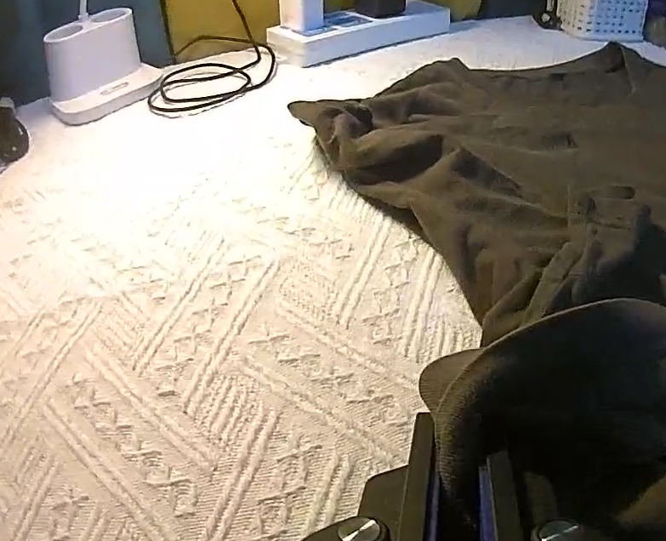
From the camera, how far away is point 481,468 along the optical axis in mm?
95

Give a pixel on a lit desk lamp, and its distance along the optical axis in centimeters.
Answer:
(99, 42), 41.2 centimeters

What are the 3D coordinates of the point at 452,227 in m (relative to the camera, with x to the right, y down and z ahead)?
(0.055, -0.020, 0.237)

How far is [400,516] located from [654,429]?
3.05 inches

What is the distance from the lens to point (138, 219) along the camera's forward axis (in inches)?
11.45

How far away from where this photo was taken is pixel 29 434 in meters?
0.187

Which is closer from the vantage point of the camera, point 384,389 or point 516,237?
point 384,389

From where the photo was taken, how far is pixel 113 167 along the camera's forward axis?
342 mm

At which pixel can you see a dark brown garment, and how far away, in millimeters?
(600, 179), 279 millimeters

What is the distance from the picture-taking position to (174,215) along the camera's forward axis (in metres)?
0.291

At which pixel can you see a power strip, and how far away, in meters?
(362, 30), 0.462 meters

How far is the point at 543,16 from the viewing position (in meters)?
0.529

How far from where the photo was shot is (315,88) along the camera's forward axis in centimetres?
41.1

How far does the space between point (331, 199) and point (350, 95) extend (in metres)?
0.144

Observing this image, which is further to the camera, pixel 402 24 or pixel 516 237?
pixel 402 24

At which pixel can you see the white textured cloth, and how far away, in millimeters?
[167, 315], 232 millimeters

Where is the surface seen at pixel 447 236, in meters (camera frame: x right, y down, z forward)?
(0.053, -0.016, 0.238)

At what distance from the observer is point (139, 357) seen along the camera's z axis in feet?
0.706

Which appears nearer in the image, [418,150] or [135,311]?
[135,311]

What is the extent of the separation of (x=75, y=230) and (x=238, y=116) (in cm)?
15.3

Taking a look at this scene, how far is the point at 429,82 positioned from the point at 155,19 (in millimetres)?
288
